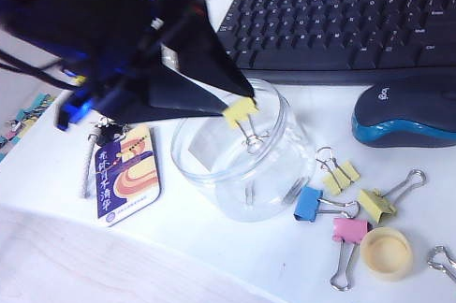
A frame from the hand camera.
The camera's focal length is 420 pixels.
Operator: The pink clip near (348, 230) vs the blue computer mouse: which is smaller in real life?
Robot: The pink clip.
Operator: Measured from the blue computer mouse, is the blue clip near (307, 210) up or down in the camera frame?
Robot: Down.
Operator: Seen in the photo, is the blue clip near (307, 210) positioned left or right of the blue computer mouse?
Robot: Left.
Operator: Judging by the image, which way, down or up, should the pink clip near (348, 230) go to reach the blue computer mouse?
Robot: Up.
